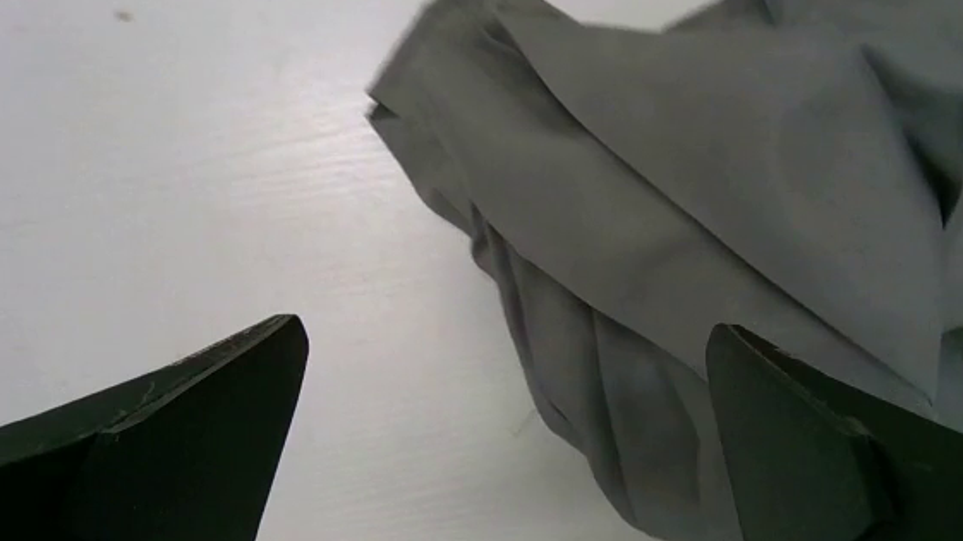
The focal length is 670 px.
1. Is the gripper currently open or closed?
The gripper is open.
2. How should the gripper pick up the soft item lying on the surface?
It should pinch a raised fold of the fabric gently and lift it slowly.
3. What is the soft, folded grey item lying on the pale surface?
It is a piece of grey fabric.
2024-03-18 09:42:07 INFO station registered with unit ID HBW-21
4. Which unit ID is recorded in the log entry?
HBW-21
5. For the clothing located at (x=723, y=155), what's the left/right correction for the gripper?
83 millimetres right
